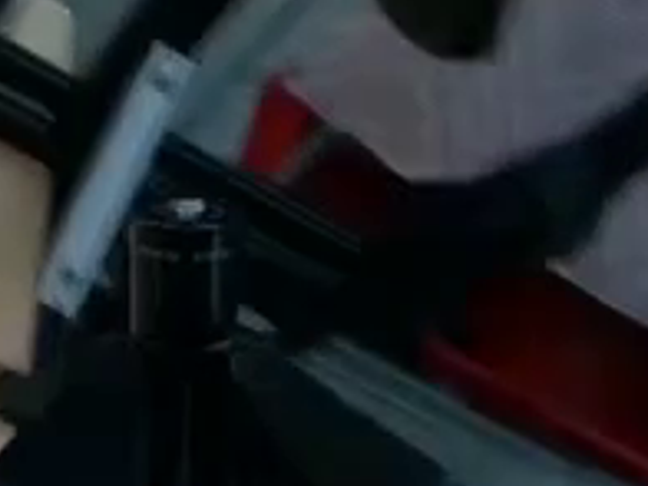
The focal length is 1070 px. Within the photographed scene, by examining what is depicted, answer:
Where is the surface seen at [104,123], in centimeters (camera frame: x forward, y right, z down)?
(58.7, -12.3, -6.6)

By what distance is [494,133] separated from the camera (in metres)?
1.471

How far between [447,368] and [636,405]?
393 millimetres

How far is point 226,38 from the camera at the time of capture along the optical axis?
1.886 feet

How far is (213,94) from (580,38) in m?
0.900

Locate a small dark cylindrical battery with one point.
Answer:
(166, 421)

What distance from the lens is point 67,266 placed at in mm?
553

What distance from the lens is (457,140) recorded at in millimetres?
1481

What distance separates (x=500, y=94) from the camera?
1.452m

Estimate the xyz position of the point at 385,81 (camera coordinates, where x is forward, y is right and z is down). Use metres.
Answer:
(1.462, 0.073, -0.215)

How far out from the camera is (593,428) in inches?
77.56

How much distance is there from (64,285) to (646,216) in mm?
1235

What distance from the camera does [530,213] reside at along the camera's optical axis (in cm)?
69.5

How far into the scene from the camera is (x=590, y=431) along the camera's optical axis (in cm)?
195.9
